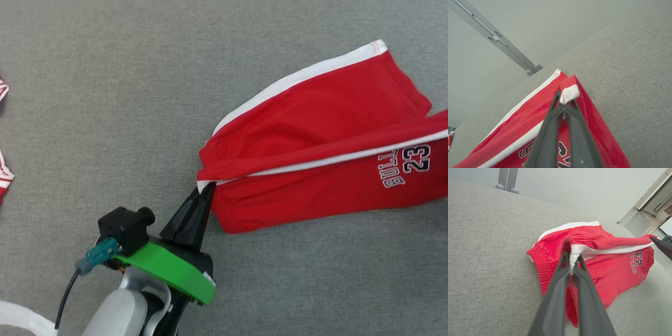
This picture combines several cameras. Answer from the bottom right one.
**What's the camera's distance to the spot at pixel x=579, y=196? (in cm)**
73.7 cm.

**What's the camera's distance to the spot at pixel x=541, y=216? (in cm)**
28.0 cm.

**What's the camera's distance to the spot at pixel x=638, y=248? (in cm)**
24.4 cm.

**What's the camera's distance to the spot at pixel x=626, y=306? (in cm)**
21.3 cm.

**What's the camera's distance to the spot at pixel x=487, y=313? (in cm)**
12.5 cm.

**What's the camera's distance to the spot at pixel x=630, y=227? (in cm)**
250.7 cm.

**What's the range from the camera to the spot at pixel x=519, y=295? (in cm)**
14.7 cm.

